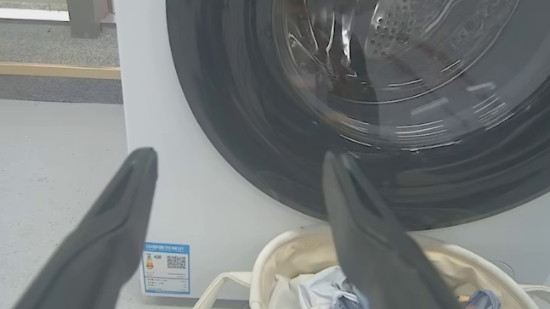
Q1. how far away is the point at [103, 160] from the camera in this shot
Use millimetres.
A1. Close to 988 millimetres.

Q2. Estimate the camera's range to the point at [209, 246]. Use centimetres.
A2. It's roughly 58.0 centimetres from the lens.

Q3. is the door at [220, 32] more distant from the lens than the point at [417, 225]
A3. No

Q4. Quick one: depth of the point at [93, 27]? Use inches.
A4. Depth: 49.5 inches.

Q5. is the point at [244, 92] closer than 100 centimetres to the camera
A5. Yes

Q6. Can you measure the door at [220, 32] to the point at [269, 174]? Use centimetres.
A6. Roughly 16.3 centimetres.

